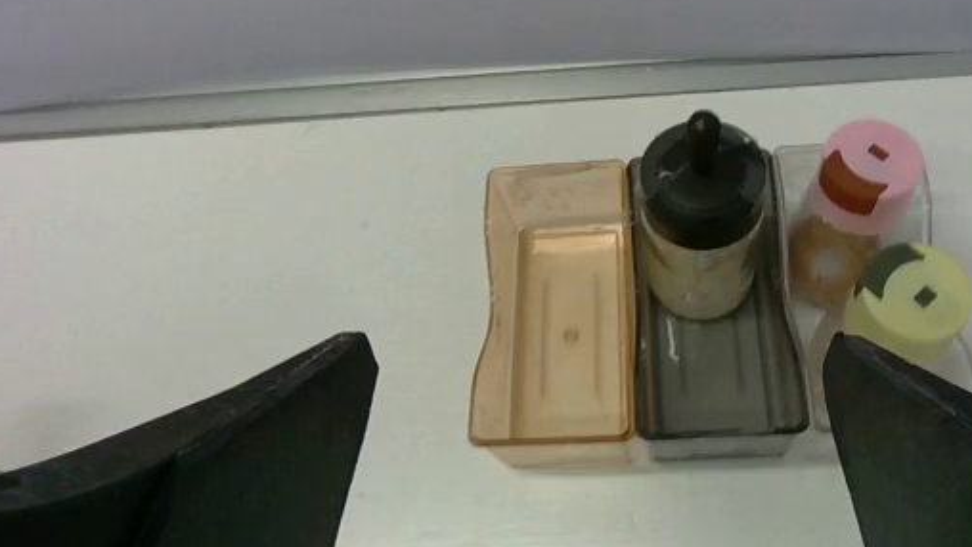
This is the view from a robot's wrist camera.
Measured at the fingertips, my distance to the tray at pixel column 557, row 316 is three hundred six millimetres.
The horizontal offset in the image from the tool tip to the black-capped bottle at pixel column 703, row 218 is fifty millimetres right.
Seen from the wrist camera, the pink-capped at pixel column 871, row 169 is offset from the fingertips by one hundred twenty-eight millimetres right.
